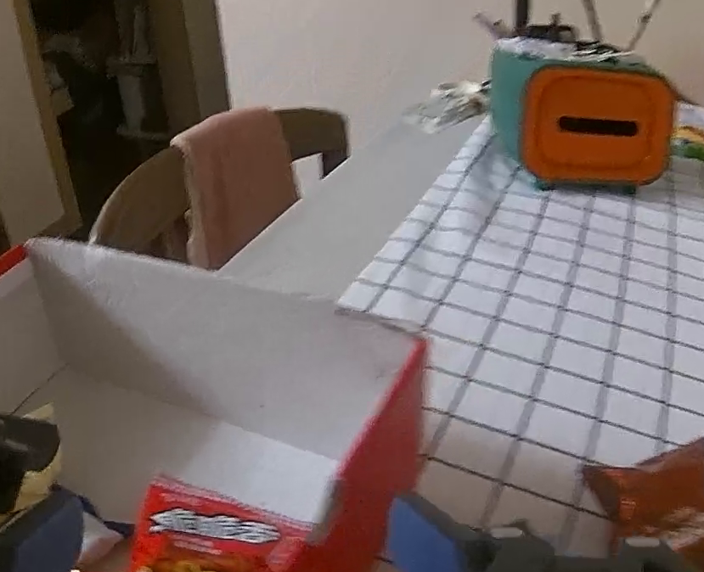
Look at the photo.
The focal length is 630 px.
Query: In this picture, how far from the camera is the point at (394, 210), in mm?
Result: 634
Query: Can you see the red bag?
Result: yes
Query: Where in the image can you see the brown snack bag?
Result: (667, 499)
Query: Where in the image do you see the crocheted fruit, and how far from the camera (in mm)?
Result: no crocheted fruit in view
